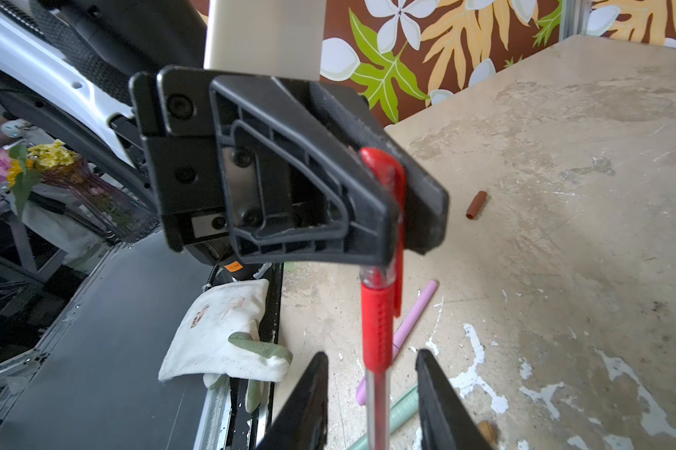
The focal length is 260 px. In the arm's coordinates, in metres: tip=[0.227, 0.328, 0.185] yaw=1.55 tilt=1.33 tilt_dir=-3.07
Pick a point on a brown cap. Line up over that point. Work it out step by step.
Brown cap: at (476, 204)
Spot straight below the gripper: below the image
Offset right in the image ≈ 0.094 m
Offset up in the image ≈ 0.231 m
Image right, in the arm's axes = (cos(yaw), sin(yaw)) = (cos(1.55), sin(1.55)) = (0.021, 1.000)
Image up, in the arm's axes = (-sin(yaw), cos(yaw)) = (-1.000, 0.021)
Move = offset right × image right + offset up × image up = 0.094 × (0.021, 1.000) + 0.231 × (-1.000, 0.021) = (-0.229, 0.099) m
Target = tip + move = (0.227, 0.328) + (-0.229, 0.099) = (-0.002, 0.427) m
Length of the move = √((-0.229)² + 0.099²) = 0.249 m
Lined up before the move (within 0.02 m)? 0.249 ≥ 0.02, so no
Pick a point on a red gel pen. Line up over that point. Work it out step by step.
Red gel pen: at (375, 327)
Spot straight below the gripper: below the image
Offset right in the image ≈ 0.012 m
Offset up in the image ≈ -0.003 m
Image right, in the arm's axes = (cos(yaw), sin(yaw)) = (cos(1.55), sin(1.55)) = (0.021, 1.000)
Image up, in the arm's axes = (-sin(yaw), cos(yaw)) = (-1.000, 0.021)
Move = offset right × image right + offset up × image up = 0.012 × (0.021, 1.000) + (-0.003) × (-1.000, 0.021) = (0.003, 0.012) m
Target = tip + move = (0.227, 0.328) + (0.003, 0.012) = (0.230, 0.340) m
Length of the move = √(0.003² + 0.012²) = 0.012 m
Lined up before the move (within 0.02 m)? 0.012 < 0.02, so yes
